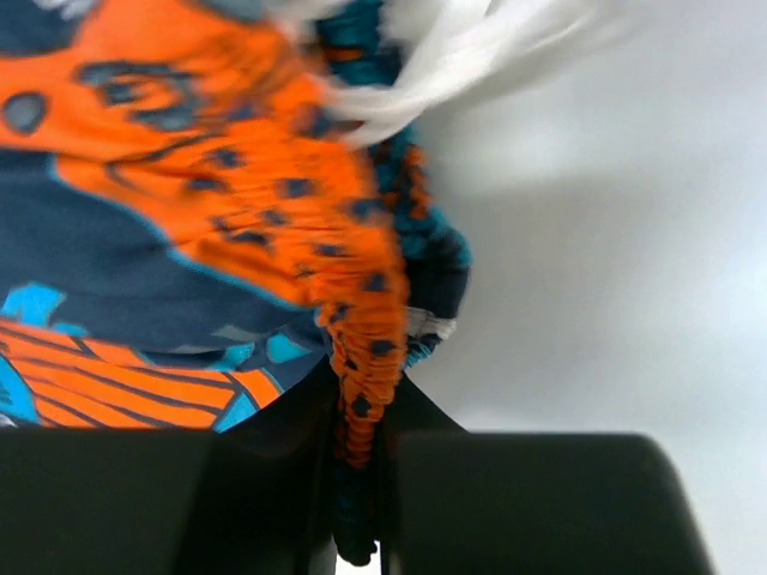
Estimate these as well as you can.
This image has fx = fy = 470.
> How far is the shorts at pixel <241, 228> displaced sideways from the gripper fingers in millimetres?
left 29 mm
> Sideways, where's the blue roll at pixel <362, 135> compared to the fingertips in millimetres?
no blue roll in view
